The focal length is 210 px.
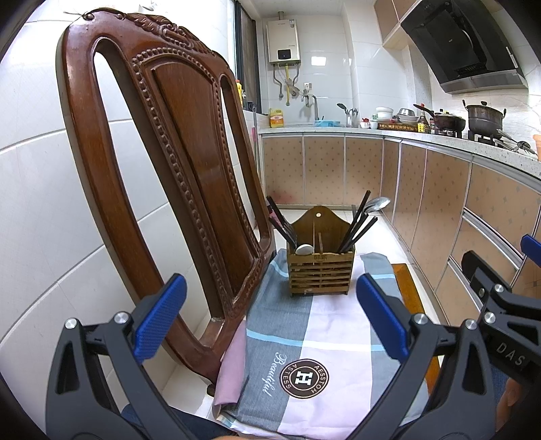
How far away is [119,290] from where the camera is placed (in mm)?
446

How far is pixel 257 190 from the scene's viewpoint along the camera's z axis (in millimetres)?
509

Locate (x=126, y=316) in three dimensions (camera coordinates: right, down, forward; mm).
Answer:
(-56, 39, 59)

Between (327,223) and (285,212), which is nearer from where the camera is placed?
(327,223)

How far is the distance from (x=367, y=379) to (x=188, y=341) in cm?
29.2

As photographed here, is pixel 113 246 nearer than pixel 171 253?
Yes

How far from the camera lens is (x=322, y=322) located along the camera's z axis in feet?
1.265

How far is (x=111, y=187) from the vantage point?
14.7 centimetres

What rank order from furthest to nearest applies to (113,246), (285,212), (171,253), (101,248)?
(285,212) > (171,253) > (101,248) > (113,246)

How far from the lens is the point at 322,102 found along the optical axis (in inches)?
81.91

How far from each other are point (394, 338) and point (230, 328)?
0.307 metres

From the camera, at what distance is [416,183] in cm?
107.5

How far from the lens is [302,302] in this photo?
0.449 meters

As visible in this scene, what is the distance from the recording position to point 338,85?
195.1cm

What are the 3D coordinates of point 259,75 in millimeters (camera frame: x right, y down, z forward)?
(-133, -1678, 2089)

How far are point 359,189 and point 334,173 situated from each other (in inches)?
11.85

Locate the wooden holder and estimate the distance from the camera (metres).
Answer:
[320, 270], 0.425 metres

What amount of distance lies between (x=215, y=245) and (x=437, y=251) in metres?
1.079
